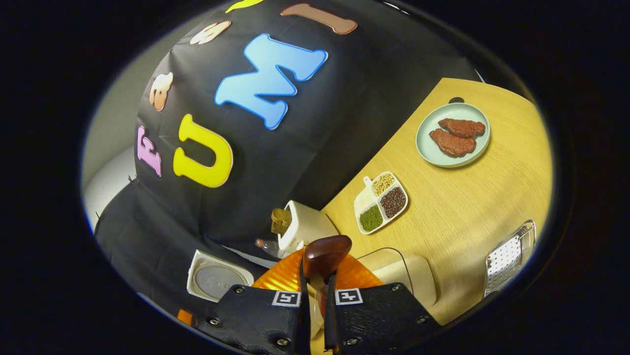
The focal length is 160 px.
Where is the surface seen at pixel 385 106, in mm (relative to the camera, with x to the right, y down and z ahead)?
(231, -280, 436)

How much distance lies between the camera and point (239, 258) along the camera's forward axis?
2.443 ft

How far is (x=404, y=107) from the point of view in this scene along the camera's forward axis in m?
0.431

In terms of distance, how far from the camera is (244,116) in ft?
1.530

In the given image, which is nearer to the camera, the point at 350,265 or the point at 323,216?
the point at 350,265

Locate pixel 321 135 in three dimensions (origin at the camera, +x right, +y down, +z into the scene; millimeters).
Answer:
(17, -168, 501)

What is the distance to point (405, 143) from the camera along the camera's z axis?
39.1 cm

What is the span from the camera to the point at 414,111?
0.430 meters

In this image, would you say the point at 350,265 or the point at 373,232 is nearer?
the point at 350,265

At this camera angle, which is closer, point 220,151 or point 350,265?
point 350,265

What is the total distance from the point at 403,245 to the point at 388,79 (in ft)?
1.781

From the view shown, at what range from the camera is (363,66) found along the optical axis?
1.193 feet

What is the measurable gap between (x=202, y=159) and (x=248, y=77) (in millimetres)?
420

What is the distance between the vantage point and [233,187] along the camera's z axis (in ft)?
2.055

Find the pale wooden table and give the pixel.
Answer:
[462, 207]

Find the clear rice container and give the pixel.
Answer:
(403, 276)

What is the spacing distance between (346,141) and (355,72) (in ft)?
0.893

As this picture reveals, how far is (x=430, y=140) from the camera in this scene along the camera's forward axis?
0.949ft

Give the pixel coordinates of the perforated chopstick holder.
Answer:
[509, 256]

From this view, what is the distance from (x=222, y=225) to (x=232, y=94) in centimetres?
67.8

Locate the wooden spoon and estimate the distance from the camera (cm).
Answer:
[325,251], 8.3 cm
